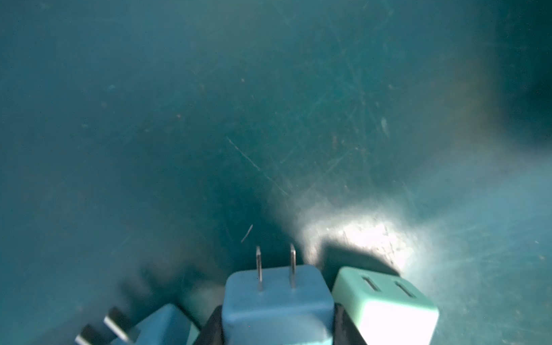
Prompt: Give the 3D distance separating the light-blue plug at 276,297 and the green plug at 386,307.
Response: 4 centimetres.

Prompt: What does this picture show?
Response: It shows a light-blue plug with two metal prongs held near the bottom edge, with a pale green block and another blue item beside it, over a scratched dark-teal surface.

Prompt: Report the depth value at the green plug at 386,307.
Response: 9 centimetres.

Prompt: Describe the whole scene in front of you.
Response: Most of the view is a dark-teal surface marked with scratches and specks, with a bright patch of reflected light toward the lower right. Along the bottom, a light-blue plug with two upright metal prongs sits between dark gripper fingers. A pale green block with two slots is to its right, and a blue piece with two round pins is in the lower left.

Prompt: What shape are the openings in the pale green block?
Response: Narrow, straight slots

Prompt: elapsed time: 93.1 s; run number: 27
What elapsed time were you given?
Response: The elapsed time I was given is 93.1 s.

